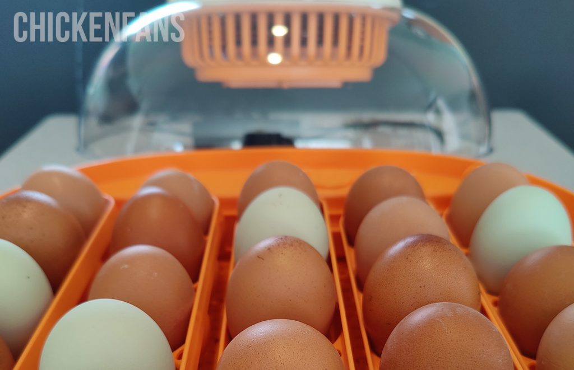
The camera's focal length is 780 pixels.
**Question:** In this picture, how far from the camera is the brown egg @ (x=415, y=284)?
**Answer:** 29.1 centimetres

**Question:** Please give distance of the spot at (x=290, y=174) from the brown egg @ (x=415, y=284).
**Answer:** 11.4 centimetres

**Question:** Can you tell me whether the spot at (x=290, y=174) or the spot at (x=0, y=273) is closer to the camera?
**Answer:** the spot at (x=0, y=273)

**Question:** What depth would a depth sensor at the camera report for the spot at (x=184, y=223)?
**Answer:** 35.4 centimetres

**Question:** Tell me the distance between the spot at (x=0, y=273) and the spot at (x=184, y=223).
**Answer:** 8.6 centimetres

